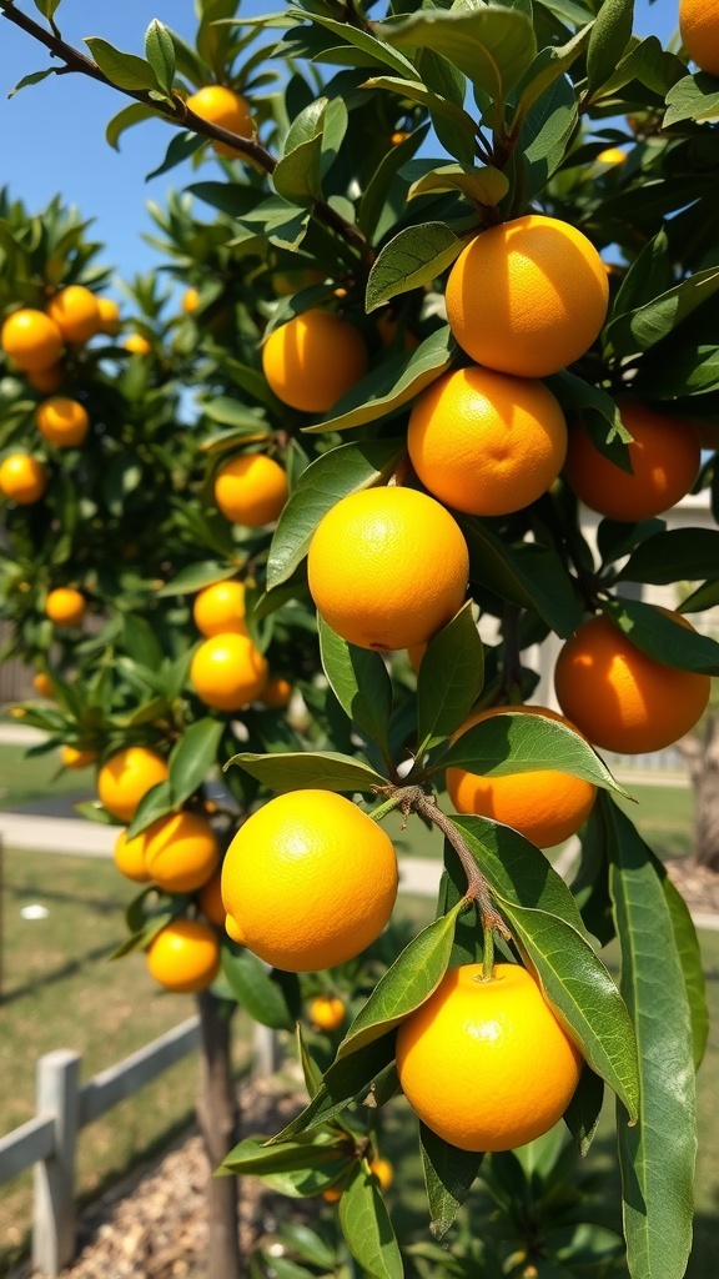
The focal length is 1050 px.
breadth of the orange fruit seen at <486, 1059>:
2.8 inches.
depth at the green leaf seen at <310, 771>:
17.9 inches.
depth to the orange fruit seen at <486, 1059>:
15.4 inches.
